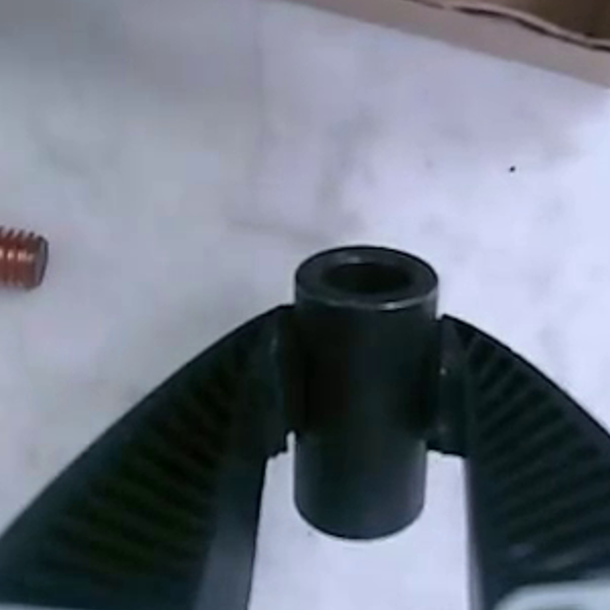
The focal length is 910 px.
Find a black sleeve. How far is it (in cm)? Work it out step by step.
Location: (363, 400)
Edge pixels: (353, 537), (367, 248)
Size in pixels = √((367 - 353)² + (537 - 248)²) = 289 px
Physical size ≈ 4.1 cm
Depth = focal length × physical size / size in pixels = 910 × 4.1 / 289 = 12.9 cm
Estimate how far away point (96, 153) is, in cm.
15.1
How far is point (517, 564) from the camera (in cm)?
8.7
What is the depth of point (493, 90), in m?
0.154
